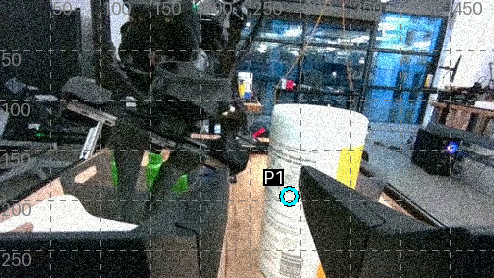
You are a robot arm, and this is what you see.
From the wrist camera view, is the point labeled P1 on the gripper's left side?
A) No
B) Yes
A
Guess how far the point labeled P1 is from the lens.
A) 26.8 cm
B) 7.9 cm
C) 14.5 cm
A
